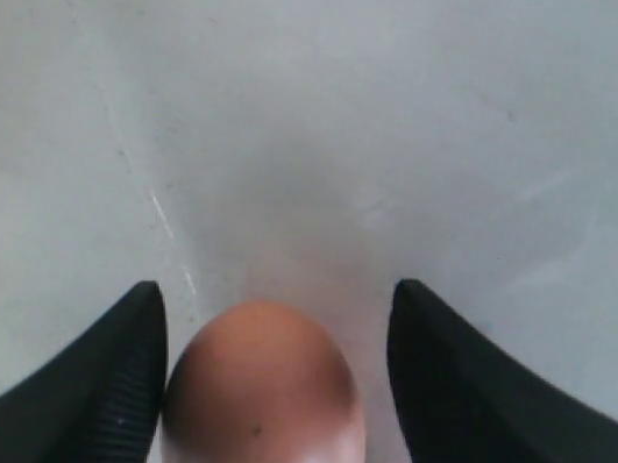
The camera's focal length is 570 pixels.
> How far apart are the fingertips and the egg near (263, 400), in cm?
Roughly 2.1 centimeters
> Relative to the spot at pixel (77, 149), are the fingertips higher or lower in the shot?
Lower
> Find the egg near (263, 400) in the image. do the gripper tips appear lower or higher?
Higher
